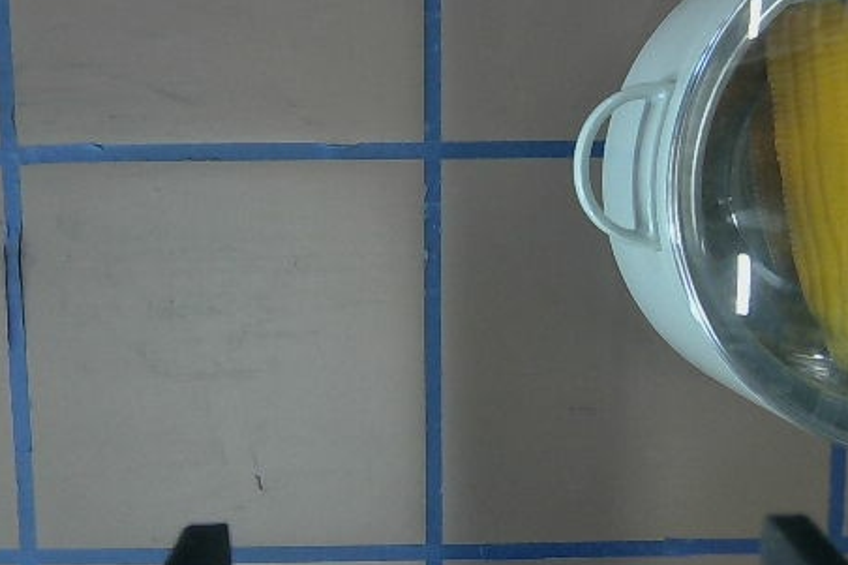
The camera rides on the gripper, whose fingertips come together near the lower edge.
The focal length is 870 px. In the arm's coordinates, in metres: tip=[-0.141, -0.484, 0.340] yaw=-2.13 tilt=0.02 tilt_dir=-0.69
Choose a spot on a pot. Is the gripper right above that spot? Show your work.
Pot: at (689, 205)
Going straight down, the gripper lands at: (441, 278)
Error right in the image ≈ 0.100 m
Error up in the image ≈ 0.050 m
Image right, in the arm's axes = (cos(yaw), sin(yaw)) = (cos(-2.13), sin(-2.13)) = (-0.531, -0.848)
Image up, in the arm's axes = (-sin(yaw), cos(yaw)) = (0.848, -0.531)
Move = error right * image right + error up * image up = 0.100 * (-0.531, -0.848) + 0.050 * (0.848, -0.531) = (-0.011, -0.111) m
Target = tip + move = (-0.141, -0.484) + (-0.011, -0.111) = (-0.152, -0.595) m
Length of the move = sqrt((-0.011)^2 + (-0.111)^2) = 0.112 m
Lined up (within 0.02 m)? 0.112 >= 0.02, so no
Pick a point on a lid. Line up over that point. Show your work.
Lid: at (843, 169)
Going straight down, the gripper lands at: (441, 278)
Error right in the image ≈ 0.185 m
Error up in the image ≈ 0.063 m
Image right, in the arm's axes = (cos(yaw), sin(yaw)) = (cos(-2.13), sin(-2.13)) = (-0.531, -0.848)
Image up, in the arm's axes = (-sin(yaw), cos(yaw)) = (0.848, -0.531)
Move = error right * image right + error up * image up = 0.185 * (-0.531, -0.848) + 0.063 * (0.848, -0.531) = (-0.045, -0.190) m
Target = tip + move = (-0.141, -0.484) + (-0.045, -0.190) = (-0.186, -0.674) m
Length of the move = sqrt((-0.045)^2 + (-0.190)^2) = 0.195 m
Lined up before the move (within 0.02 m)? 0.195 >= 0.02, so no
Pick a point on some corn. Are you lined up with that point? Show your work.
Corn: at (826, 74)
Going straight down, the gripper lands at: (441, 278)
Error right in the image ≈ 0.175 m
Error up in the image ≈ 0.107 m
Image right, in the arm's axes = (cos(yaw), sin(yaw)) = (cos(-2.13), sin(-2.13)) = (-0.531, -0.848)
Image up, in the arm's axes = (-sin(yaw), cos(yaw)) = (0.848, -0.531)
Move = error right * image right + error up * image up = 0.175 * (-0.531, -0.848) + 0.107 * (0.848, -0.531) = (-0.002, -0.205) m
Target = tip + move = (-0.141, -0.484) + (-0.002, -0.205) = (-0.143, -0.689) m
Length of the move = sqrt((-0.002)^2 + (-0.205)^2) = 0.205 m
Lined up (within 0.02 m)? 0.205 >= 0.02, so no
